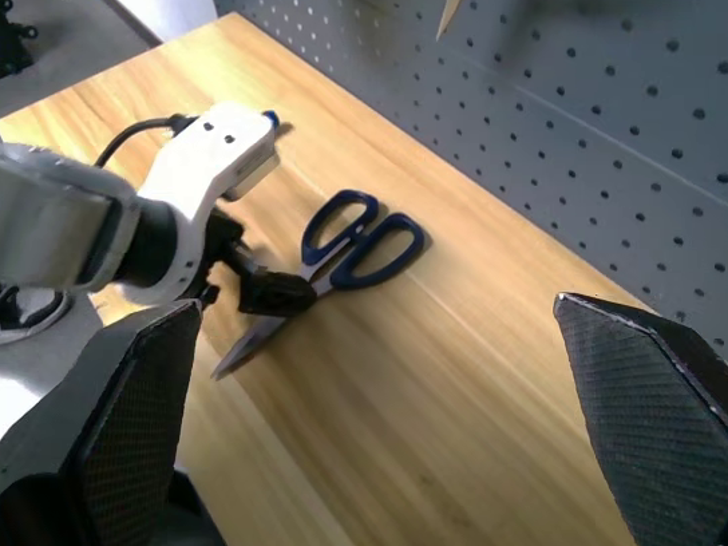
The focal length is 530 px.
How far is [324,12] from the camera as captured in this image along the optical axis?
49.9 centimetres

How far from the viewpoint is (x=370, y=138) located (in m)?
0.48

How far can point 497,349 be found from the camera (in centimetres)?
35.4

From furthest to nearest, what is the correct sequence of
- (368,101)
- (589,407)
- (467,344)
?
(368,101) → (467,344) → (589,407)

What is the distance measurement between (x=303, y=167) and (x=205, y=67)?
21.2cm

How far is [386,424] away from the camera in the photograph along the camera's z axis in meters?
0.33

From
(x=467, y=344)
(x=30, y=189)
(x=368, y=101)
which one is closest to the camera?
(x=30, y=189)

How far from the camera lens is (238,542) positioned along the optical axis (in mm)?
299

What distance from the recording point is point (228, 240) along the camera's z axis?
0.34m

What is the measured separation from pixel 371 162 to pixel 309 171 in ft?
0.18

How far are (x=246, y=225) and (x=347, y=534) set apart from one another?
24.8cm

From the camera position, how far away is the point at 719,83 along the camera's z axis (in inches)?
9.96

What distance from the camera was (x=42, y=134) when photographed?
535mm

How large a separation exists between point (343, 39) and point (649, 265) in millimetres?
330

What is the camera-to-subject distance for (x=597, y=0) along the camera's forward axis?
0.900ft

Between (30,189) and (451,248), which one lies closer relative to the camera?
(30,189)

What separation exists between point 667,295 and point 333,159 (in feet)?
0.91

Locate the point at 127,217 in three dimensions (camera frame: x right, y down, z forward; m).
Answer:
(-0.115, -0.027, 0.251)

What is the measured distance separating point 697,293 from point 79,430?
365 mm

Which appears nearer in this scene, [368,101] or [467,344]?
[467,344]

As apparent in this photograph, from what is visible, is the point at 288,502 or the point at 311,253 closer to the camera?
the point at 288,502

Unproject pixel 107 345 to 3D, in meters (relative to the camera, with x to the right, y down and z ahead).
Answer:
(-0.037, 0.011, 0.074)

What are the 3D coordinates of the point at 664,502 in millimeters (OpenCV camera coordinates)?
(41, 32, 74)
